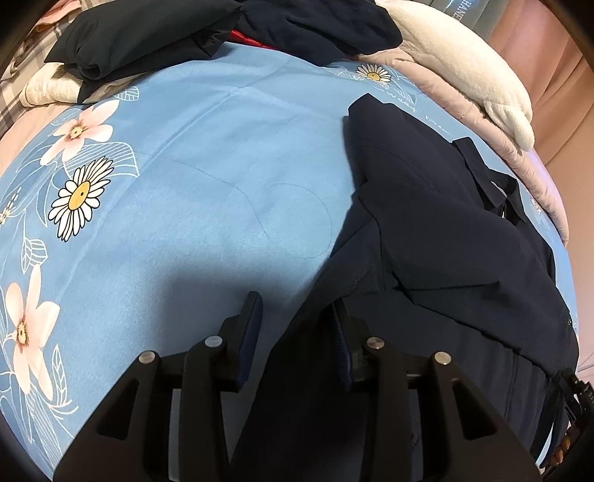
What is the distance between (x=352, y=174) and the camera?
6.93 inches

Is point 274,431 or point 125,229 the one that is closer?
point 274,431

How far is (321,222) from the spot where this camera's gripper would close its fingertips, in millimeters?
52

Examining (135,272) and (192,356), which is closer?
(192,356)

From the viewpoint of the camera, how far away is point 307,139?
0.600 ft

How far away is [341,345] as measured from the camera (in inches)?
3.09

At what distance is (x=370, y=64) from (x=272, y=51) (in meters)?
0.205

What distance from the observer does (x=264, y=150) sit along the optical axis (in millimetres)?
164

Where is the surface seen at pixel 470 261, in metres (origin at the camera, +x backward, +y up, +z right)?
(-0.116, -0.012, 0.112)

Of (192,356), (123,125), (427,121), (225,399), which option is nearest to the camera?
(192,356)

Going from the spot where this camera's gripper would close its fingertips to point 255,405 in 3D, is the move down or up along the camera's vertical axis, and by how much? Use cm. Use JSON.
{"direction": "down", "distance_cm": 4.4}

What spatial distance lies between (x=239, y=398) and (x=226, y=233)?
0.292 feet

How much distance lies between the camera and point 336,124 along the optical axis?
0.207 meters

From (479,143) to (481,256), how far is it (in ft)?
1.455

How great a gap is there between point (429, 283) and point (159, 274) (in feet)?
0.511

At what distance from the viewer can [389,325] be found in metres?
0.119

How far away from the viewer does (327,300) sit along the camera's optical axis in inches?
4.28

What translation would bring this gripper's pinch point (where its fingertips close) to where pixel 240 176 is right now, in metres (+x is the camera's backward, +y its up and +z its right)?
(-0.016, 0.080, -0.038)

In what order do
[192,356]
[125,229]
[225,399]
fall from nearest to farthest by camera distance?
1. [192,356]
2. [225,399]
3. [125,229]

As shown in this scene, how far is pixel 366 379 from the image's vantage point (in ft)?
0.200

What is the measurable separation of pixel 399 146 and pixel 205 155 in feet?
0.480

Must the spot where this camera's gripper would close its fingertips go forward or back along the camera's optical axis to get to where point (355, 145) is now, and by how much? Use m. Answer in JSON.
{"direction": "forward", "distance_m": 0.044}

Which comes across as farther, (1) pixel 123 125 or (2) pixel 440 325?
(1) pixel 123 125

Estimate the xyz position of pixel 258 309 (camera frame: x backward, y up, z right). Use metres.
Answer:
(-0.103, -0.032, -0.018)

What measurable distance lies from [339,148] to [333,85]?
0.152m

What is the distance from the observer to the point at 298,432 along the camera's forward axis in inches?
3.21

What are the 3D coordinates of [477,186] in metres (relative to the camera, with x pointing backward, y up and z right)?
(-0.227, 0.075, 0.241)
